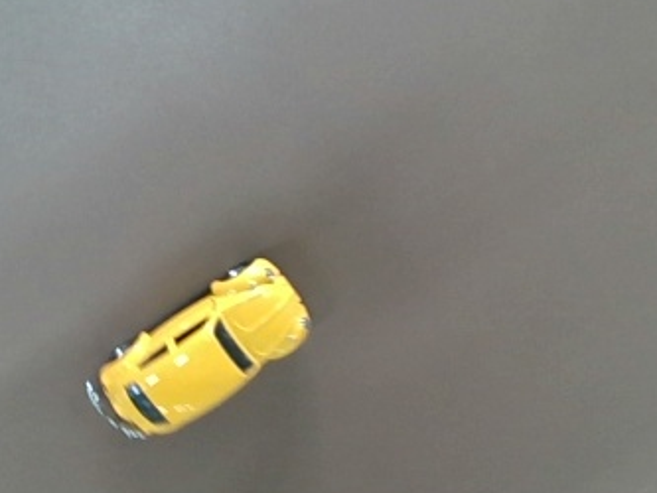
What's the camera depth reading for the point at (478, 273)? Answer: 41.0 centimeters
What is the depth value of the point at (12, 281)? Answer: 36.2 centimeters
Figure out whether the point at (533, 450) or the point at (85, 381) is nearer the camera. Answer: the point at (85, 381)
